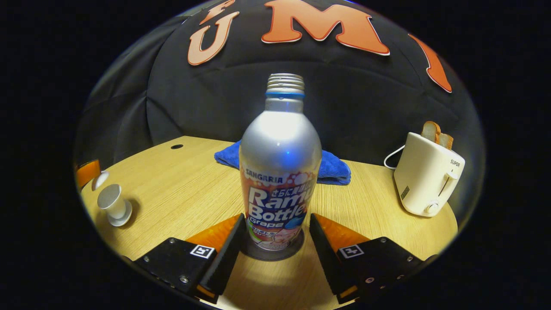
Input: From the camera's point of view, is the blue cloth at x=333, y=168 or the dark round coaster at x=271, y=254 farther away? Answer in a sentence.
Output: Ranking the dark round coaster at x=271, y=254 and the blue cloth at x=333, y=168 by depth, the farther comes out as the blue cloth.
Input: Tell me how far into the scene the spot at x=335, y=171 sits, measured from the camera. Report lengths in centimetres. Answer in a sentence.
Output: Seen from the camera, the spot at x=335, y=171 lies at a depth of 25.9 centimetres.
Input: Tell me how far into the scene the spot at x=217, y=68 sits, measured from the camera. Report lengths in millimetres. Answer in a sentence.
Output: The distance between the lens and the spot at x=217, y=68 is 364 millimetres.
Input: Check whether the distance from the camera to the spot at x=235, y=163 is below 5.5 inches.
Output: No
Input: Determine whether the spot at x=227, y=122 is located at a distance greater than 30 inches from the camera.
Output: No
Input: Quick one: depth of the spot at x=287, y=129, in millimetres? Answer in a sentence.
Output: The range from the camera to the spot at x=287, y=129 is 78 millimetres.
